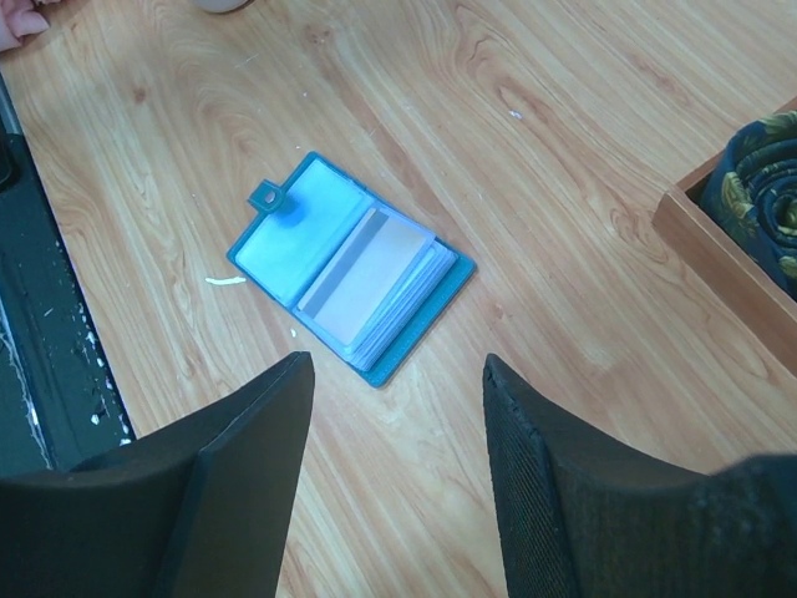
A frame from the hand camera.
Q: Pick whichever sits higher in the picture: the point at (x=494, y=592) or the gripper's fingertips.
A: The gripper's fingertips are higher in the picture.
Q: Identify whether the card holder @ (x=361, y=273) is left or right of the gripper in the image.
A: To line up with the card holder @ (x=361, y=273), the gripper must shift left.
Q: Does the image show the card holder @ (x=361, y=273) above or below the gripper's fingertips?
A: The card holder @ (x=361, y=273) appears above the gripper's fingertips in the image.
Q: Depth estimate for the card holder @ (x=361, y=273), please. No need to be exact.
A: Along the camera's viewing axis, the card holder @ (x=361, y=273) is 35 cm out.
